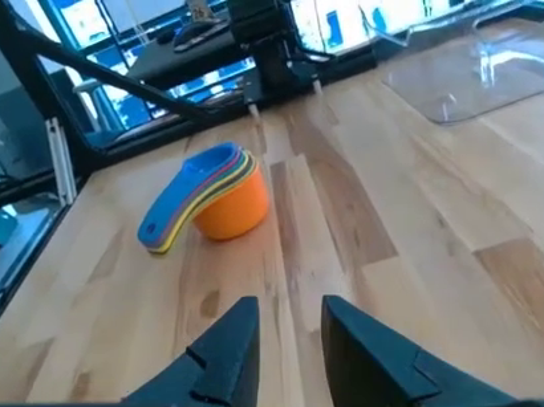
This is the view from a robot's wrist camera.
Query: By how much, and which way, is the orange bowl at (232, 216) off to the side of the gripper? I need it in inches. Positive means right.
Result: -1.3
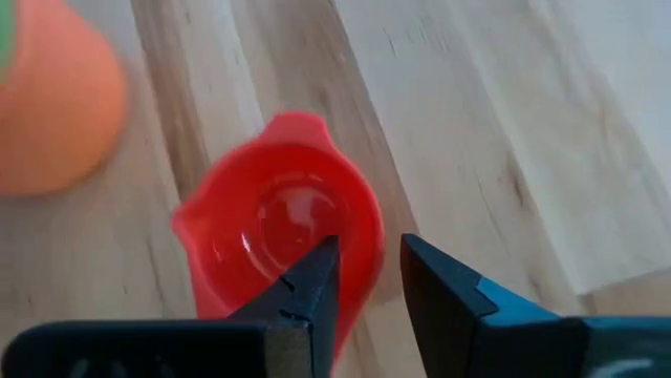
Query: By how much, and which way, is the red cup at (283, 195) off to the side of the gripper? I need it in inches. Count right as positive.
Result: -1.3
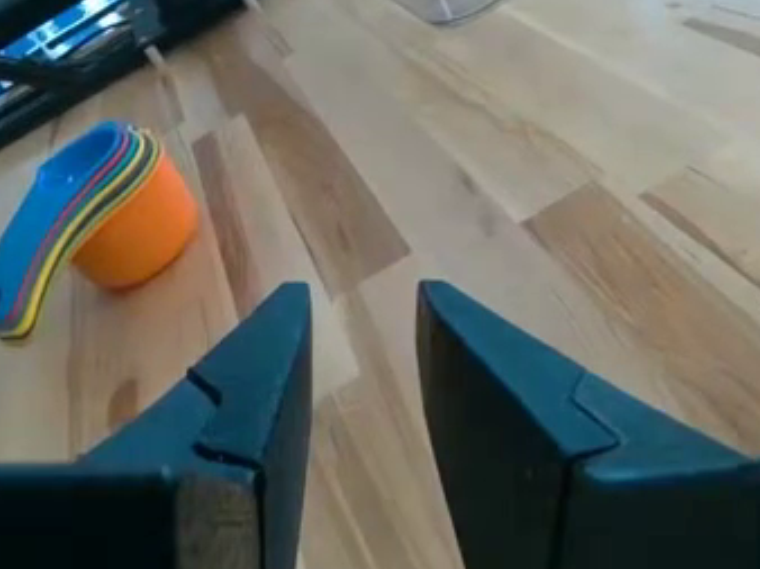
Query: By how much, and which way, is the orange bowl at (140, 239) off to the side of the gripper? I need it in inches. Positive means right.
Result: -4.0
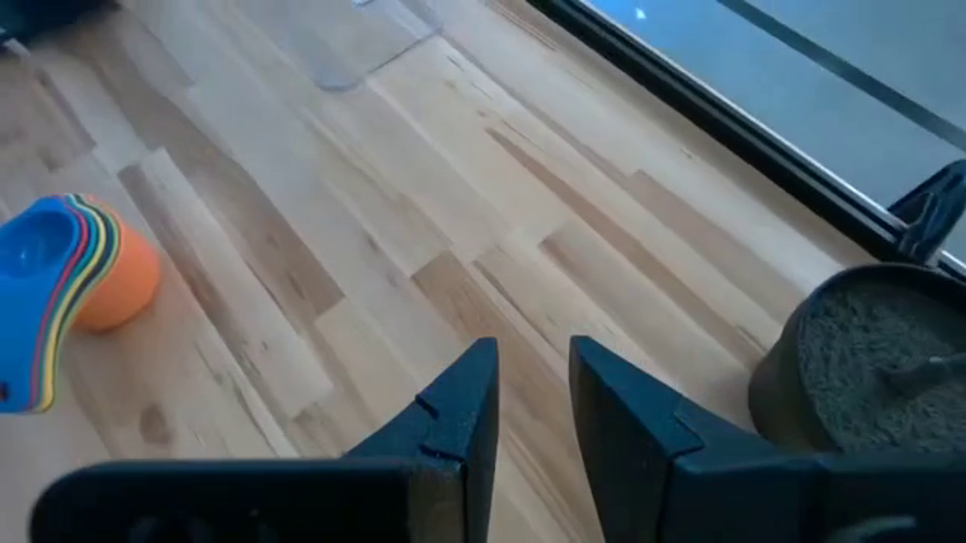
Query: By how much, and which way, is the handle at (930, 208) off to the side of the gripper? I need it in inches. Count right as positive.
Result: 11.9
